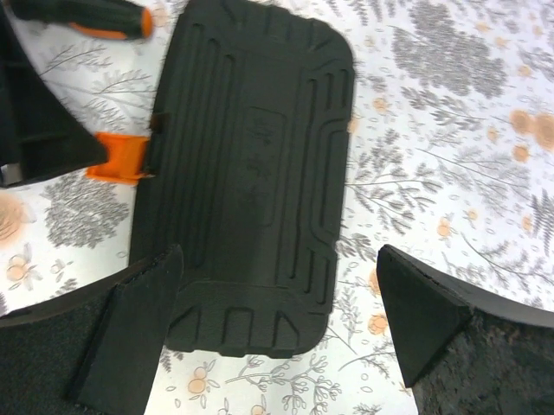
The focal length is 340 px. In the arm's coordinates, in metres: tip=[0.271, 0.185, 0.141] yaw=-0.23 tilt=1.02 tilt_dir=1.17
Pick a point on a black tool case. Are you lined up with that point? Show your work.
Black tool case: at (251, 164)
Spot straight below the gripper: (250, 253)
Error right in the picture ≈ 0.000 m
Error up in the picture ≈ 0.057 m
Picture right, in the arm's axes = (cos(yaw), sin(yaw)) = (cos(-0.23), sin(-0.23)) = (0.974, -0.228)
Picture up, in the arm's axes = (-sin(yaw), cos(yaw)) = (0.228, 0.974)
Move = error right · picture right + error up · picture up = 0.000 · (0.974, -0.228) + 0.057 · (0.228, 0.974) = (0.013, 0.056) m
Goal = tip + move = (0.271, 0.185) + (0.013, 0.056) = (0.284, 0.241) m
Distance to move = √(0.013² + 0.056²) = 0.057 m
Lined up (within 0.02 m)? 0.057 ≥ 0.02, so no
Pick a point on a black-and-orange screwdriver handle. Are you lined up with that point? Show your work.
Black-and-orange screwdriver handle: at (86, 17)
Spot straight below the gripper: (250, 253)
Error right in the picture ≈ -0.117 m
Error up in the picture ≈ 0.172 m
Picture right, in the arm's axes = (cos(yaw), sin(yaw)) = (cos(-0.23), sin(-0.23)) = (0.974, -0.228)
Picture up, in the arm's axes = (-sin(yaw), cos(yaw)) = (0.228, 0.974)
Move = error right · picture right + error up · picture up = -0.117 · (0.974, -0.228) + 0.172 · (0.228, 0.974) = (-0.075, 0.194) m
Goal = tip + move = (0.271, 0.185) + (-0.075, 0.194) = (0.196, 0.379) m
Distance to move = √((-0.075)² + 0.194²) = 0.208 m
Lined up (within 0.02 m)? 0.208 ≥ 0.02, so no
